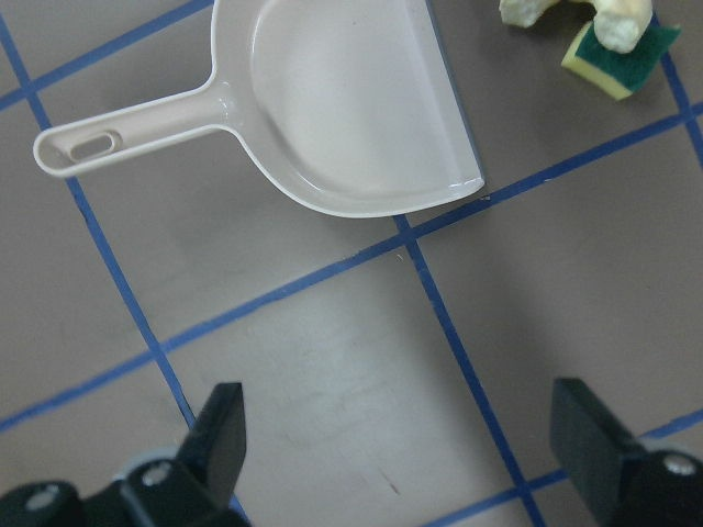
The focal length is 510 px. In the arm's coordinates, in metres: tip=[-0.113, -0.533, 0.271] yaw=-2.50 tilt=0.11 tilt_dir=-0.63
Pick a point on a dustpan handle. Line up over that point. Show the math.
Dustpan handle: at (71, 148)
Where the gripper would land: (392, 275)
Offset right in the picture ≈ -0.215 m
Offset up in the picture ≈ 0.098 m
Picture right, in the arm's axes = (cos(yaw), sin(yaw)) = (cos(-2.50), sin(-2.50)) = (-0.801, -0.598)
Picture up, in the arm's axes = (-sin(yaw), cos(yaw)) = (0.598, -0.801)
Move = offset right × picture right + offset up × picture up = -0.215 × (-0.801, -0.598) + 0.098 × (0.598, -0.801) = (0.231, 0.050) m
Goal = tip + move = (-0.113, -0.533) + (0.231, 0.050) = (0.118, -0.483) m
Distance to move = √(0.231² + 0.050²) = 0.236 m
Lined up already (within 0.02 m)? 0.236 ≥ 0.02, so no
